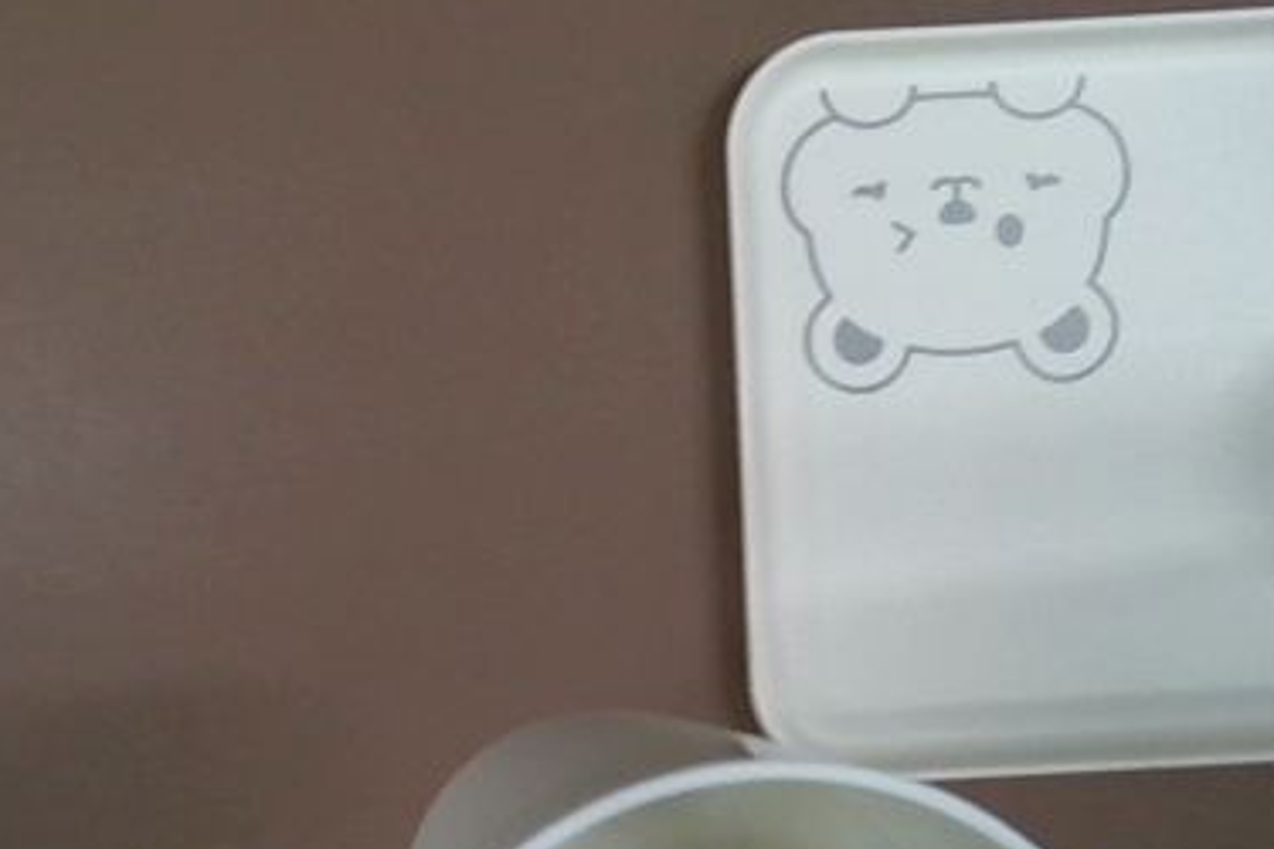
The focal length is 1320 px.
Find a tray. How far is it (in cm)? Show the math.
Pixel: (1116, 297)
Edges: (1130, 19), (1167, 762)
Size in pixels = √((1167 − 1130)² + (762 − 19)²) = 744 px
True size ≈ 22.1 cm
Distance from the camera = focal length × true size / size in pixels = 1320 × 22.1 / 744 = 39.2 cm
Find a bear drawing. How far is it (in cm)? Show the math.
Pixel: (956, 212)
Edges: (809, 246), (1107, 227)
Size in pixels = √((1107 − 809)² + (246 − 227)²) = 299 px
True size ≈ 8.9 cm
Distance from the camera = focal length × true size / size in pixels = 1320 × 8.9 / 299 = 39.3 cm
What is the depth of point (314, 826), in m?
0.409
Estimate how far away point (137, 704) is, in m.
0.409
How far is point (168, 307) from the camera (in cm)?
40.1
